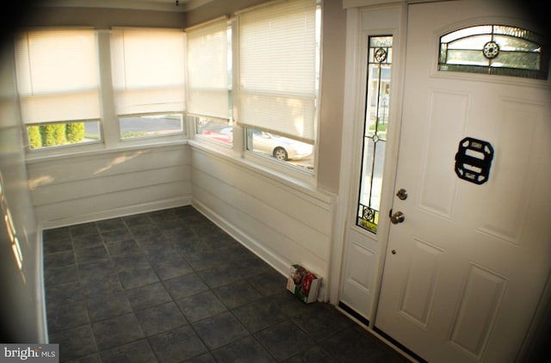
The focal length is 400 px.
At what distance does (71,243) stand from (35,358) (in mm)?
2551

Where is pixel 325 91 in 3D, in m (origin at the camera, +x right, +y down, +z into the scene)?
(0.36, -0.66, 2.94)

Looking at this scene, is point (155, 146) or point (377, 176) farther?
point (155, 146)

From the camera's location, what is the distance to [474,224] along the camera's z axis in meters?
2.15

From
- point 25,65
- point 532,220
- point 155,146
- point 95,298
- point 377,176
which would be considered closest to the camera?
point 532,220

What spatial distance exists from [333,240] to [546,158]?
1593 millimetres

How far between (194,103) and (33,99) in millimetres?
1732

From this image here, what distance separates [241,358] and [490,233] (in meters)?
1.70

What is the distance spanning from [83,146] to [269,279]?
2815 millimetres

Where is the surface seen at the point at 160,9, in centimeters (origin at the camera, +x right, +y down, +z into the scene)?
(-138, -207, 482)

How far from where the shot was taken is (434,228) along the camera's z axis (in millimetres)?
2373

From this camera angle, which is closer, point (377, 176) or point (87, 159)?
point (377, 176)

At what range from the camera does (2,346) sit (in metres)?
1.05

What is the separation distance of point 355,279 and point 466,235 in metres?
1.03

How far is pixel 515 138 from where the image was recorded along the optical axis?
1.92 meters

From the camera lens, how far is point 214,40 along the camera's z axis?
4.32 m

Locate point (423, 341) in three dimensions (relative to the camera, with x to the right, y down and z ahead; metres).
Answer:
(0.94, 1.02, 2.56)

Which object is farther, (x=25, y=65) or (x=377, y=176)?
(x=25, y=65)

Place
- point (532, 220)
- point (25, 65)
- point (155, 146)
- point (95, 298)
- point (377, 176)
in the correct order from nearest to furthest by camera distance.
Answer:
point (532, 220) < point (377, 176) < point (95, 298) < point (25, 65) < point (155, 146)

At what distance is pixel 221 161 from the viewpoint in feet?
14.9

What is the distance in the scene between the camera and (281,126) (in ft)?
11.3

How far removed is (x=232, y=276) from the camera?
363 centimetres

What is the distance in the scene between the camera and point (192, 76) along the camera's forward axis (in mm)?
4945
